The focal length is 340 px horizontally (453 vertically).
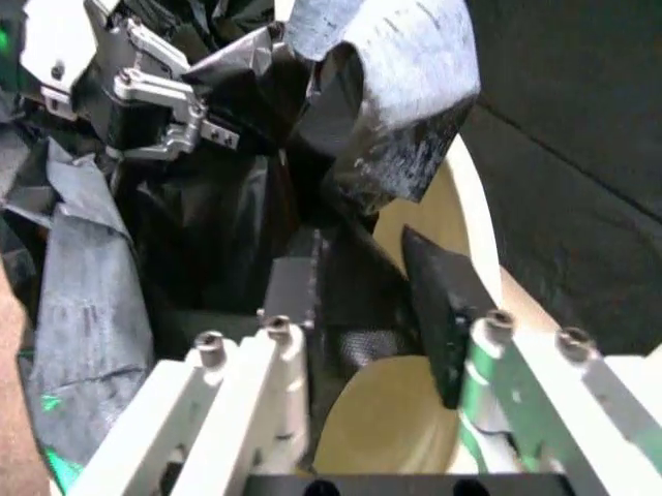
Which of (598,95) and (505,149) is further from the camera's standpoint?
(505,149)

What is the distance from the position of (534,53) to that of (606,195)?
115 mm

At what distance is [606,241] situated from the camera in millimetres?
301

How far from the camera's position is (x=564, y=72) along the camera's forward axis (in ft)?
0.96

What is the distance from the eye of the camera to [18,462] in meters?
0.45

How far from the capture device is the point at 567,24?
0.924 feet

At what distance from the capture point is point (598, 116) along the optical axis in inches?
11.12

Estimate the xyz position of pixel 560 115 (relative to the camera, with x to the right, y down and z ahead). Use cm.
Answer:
(21.2, -9.2, 30.5)

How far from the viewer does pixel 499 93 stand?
342 millimetres

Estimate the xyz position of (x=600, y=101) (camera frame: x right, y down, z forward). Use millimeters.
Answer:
(227, -92, 279)

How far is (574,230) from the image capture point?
32.1 centimetres

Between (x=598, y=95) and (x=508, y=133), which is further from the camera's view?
(x=508, y=133)

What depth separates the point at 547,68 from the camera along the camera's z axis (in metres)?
0.30

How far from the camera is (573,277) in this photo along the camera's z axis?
1.085 feet

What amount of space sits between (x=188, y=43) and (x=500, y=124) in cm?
58.4

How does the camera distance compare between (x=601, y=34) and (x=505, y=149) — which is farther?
(x=505, y=149)

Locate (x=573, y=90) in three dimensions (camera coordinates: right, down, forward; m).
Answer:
(0.214, -0.104, 0.291)

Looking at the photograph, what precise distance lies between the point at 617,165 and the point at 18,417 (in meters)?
0.75

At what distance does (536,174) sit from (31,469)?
67.2cm

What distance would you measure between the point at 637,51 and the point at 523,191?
0.12m

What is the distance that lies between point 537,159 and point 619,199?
2.79 inches
